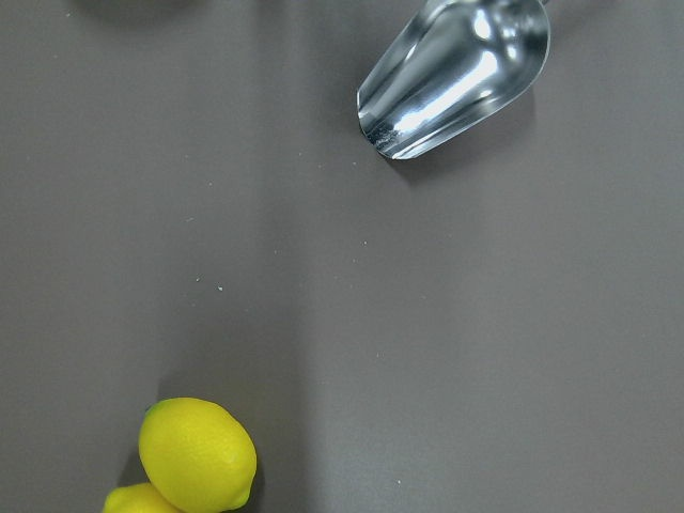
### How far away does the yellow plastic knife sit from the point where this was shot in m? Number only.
Not in view.

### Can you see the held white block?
No.

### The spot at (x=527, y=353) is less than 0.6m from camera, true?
Yes.

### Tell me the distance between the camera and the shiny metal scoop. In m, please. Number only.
0.359

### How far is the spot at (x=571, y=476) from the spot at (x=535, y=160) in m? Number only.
0.236

